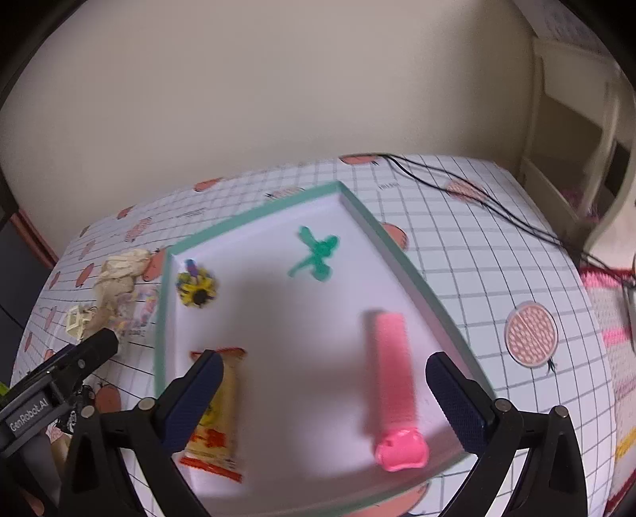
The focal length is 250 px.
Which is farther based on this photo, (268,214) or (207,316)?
(268,214)

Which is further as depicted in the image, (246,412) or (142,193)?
(142,193)

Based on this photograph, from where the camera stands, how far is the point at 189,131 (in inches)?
12.99

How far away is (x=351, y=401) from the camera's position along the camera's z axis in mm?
143

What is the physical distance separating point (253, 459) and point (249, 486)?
0.069 ft

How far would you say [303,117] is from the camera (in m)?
0.321

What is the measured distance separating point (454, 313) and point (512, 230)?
0.479ft

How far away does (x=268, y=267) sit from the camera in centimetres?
22.8

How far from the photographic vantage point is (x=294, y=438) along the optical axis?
13.4 cm

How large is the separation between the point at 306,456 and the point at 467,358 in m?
0.118

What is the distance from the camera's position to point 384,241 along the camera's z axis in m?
0.205

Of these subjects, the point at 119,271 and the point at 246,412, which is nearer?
the point at 246,412

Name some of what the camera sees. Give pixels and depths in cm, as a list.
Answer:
- bench (457, 254): 19.9 cm

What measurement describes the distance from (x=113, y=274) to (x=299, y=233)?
0.920 feet

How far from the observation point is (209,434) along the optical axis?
4.95 inches

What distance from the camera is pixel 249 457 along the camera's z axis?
0.421ft

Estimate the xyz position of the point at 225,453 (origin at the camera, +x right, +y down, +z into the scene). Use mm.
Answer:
(-59, 111, 124)

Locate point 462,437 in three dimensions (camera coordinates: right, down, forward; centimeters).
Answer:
(5.4, 5.6, 6.4)
